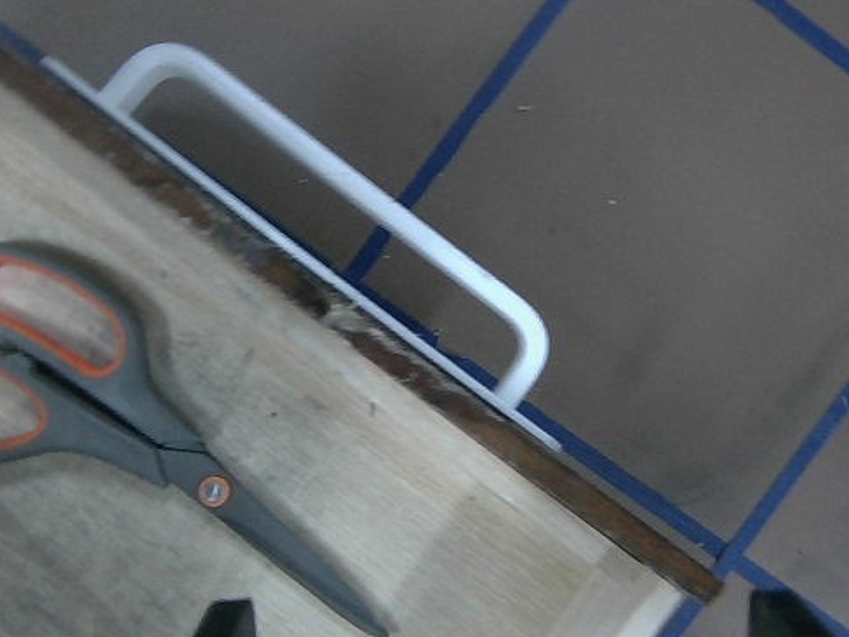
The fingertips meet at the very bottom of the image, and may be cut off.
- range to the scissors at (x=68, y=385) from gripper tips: 19.2 cm
